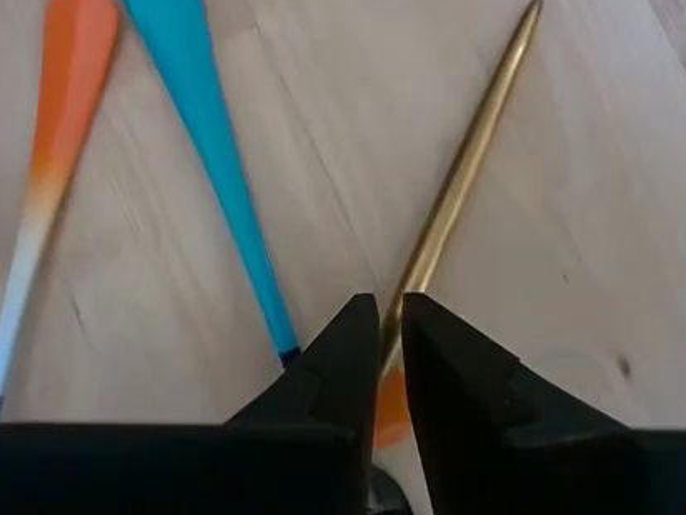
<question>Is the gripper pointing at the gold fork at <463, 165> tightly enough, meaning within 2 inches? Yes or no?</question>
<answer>Yes</answer>
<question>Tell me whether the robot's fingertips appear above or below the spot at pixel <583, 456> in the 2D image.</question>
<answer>Above</answer>
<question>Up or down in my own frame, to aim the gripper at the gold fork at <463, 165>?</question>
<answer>Up</answer>
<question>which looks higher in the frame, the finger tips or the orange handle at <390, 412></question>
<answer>The finger tips</answer>
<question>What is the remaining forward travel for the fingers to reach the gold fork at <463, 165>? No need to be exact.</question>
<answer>1 inch</answer>
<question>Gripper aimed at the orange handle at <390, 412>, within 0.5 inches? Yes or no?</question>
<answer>No</answer>
